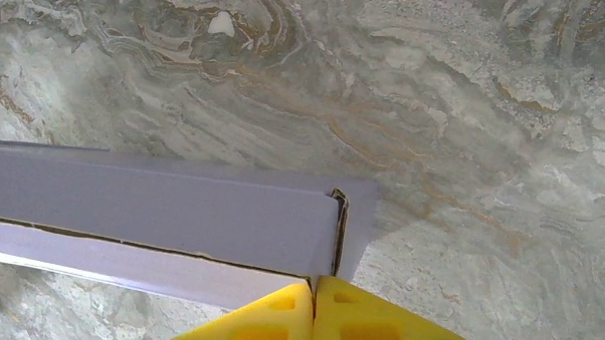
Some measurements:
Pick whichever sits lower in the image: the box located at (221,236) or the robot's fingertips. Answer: the robot's fingertips
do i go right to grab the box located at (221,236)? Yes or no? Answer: no
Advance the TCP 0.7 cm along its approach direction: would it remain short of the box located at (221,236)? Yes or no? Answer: yes
